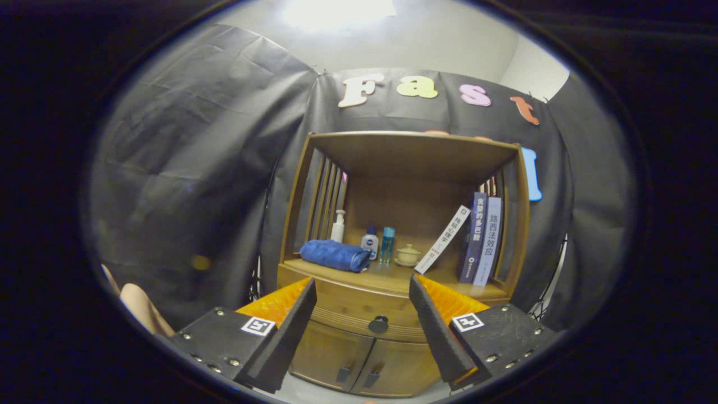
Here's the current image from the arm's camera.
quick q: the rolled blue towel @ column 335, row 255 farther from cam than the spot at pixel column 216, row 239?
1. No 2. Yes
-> 1
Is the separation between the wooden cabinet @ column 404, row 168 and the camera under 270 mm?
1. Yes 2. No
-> 2
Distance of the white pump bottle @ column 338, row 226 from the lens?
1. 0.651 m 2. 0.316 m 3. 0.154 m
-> 1
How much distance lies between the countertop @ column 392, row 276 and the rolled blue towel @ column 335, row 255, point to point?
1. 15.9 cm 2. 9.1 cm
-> 1
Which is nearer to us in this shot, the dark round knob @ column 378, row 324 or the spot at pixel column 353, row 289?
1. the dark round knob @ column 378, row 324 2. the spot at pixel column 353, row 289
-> 1
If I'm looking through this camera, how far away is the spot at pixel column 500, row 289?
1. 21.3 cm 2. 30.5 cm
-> 2
